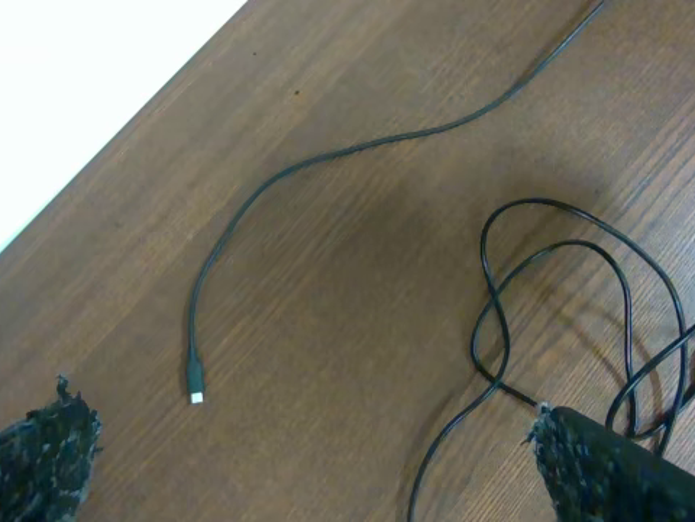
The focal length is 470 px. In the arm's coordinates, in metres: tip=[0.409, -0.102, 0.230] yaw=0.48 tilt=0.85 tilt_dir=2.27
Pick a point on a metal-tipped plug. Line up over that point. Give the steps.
Metal-tipped plug: at (196, 392)
Going straight down, the gripper lands at: (408, 437)
Gap right in the image ≈ -0.151 m
Gap up in the image ≈ 0.029 m
Image right, in the arm's axes = (cos(yaw), sin(yaw)) = (cos(0.48), sin(0.48)) = (0.887, 0.462)
Image up, in the arm's axes = (-sin(yaw), cos(yaw)) = (-0.462, 0.887)
Move = gap right × image right + gap up × image up = -0.151 × (0.887, 0.462) + 0.029 × (-0.462, 0.887) = (-0.147, -0.044) m
New position = tip + move = (0.409, -0.102) + (-0.147, -0.044) = (0.262, -0.146) m
Distance to move = √((-0.147)² + (-0.044)²) = 0.153 m
Lined up before the move (within 0.02 m)? 0.153 ≥ 0.02, so no
